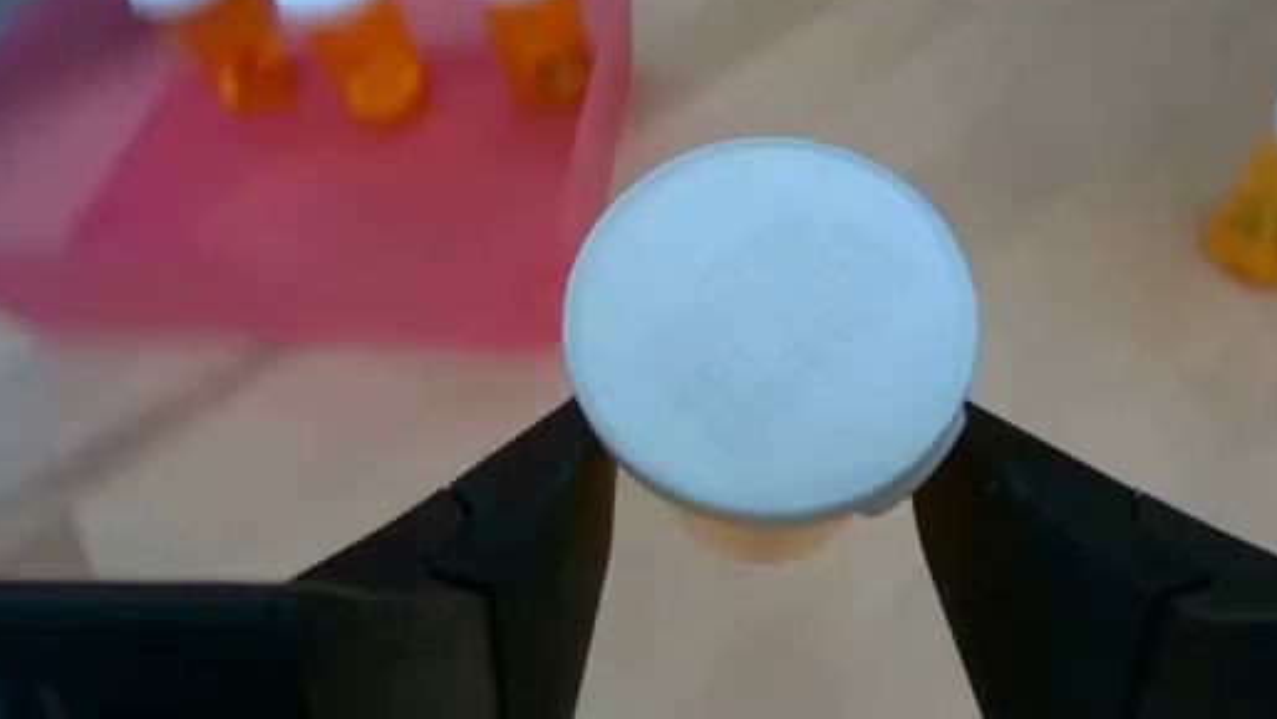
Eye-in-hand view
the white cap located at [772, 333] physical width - 0.04m
